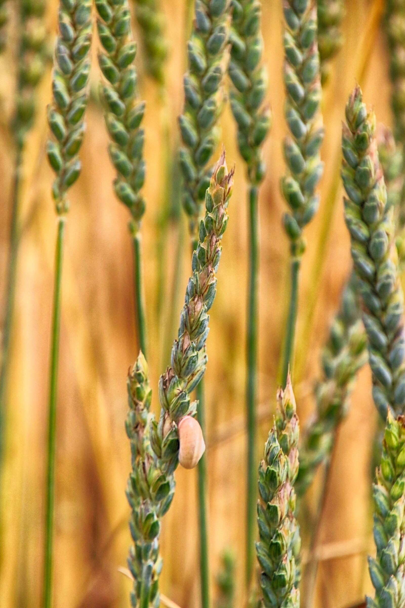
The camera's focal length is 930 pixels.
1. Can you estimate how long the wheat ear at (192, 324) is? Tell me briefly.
I make the wheat ear at (192, 324) about 77 mm.
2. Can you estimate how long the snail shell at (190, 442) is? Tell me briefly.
I make the snail shell at (190, 442) about 13 mm.
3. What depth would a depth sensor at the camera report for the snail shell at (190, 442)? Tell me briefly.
Approximately 236 mm.
